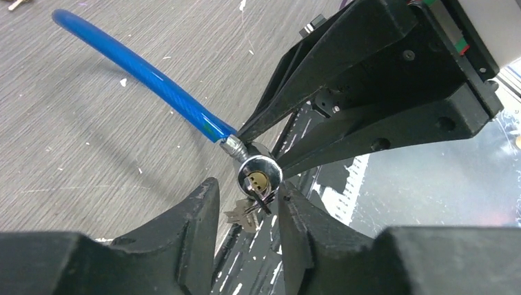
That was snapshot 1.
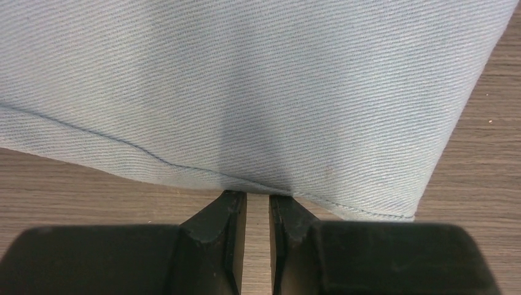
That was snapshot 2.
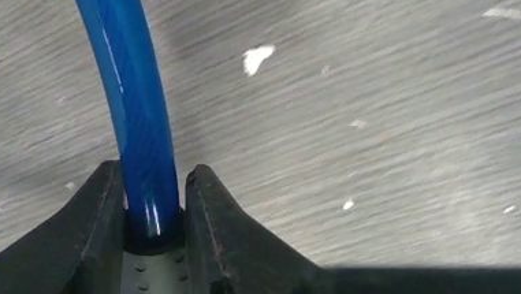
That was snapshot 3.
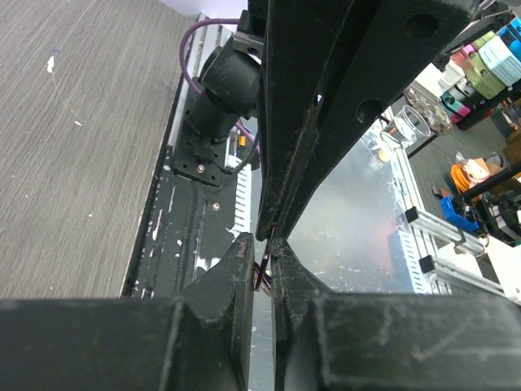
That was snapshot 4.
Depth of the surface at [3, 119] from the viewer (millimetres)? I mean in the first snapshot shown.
269
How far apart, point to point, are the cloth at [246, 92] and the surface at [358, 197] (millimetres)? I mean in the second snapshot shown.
67
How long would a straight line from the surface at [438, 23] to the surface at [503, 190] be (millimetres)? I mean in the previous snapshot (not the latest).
64
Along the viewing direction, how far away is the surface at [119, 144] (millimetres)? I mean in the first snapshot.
306
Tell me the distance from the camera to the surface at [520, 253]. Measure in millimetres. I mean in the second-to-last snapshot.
215
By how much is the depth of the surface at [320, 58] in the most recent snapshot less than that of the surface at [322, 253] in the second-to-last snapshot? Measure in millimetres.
118
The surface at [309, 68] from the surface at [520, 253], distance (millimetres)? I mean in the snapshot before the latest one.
102
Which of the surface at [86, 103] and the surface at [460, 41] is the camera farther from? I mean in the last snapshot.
surface at [460, 41]
